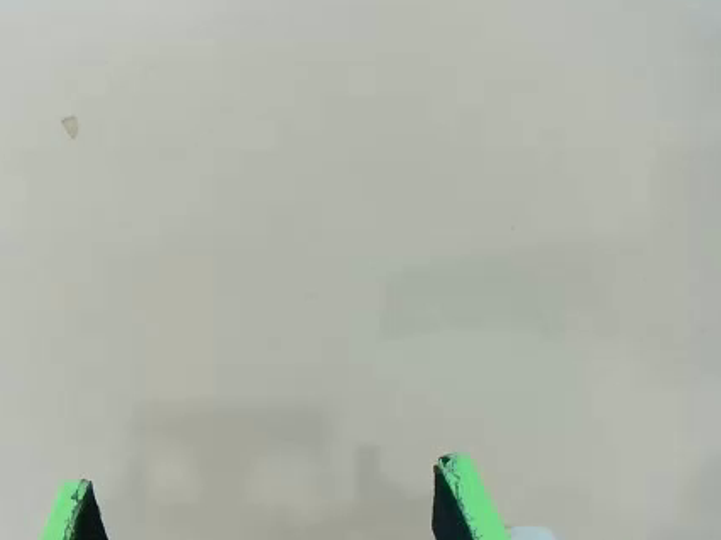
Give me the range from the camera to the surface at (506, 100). 271 millimeters.
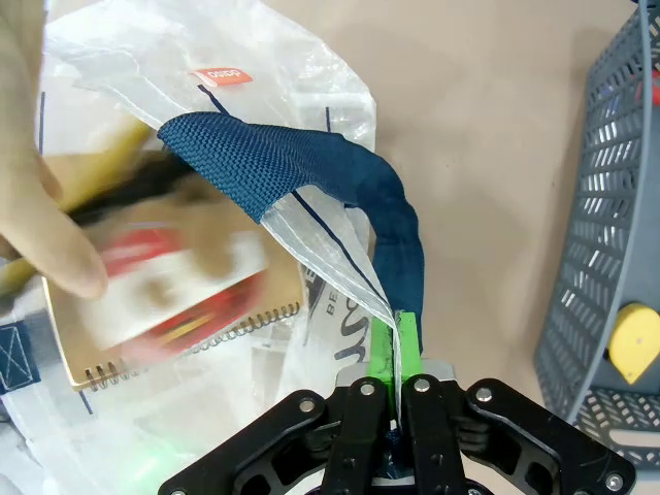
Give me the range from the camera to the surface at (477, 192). 219 millimeters.
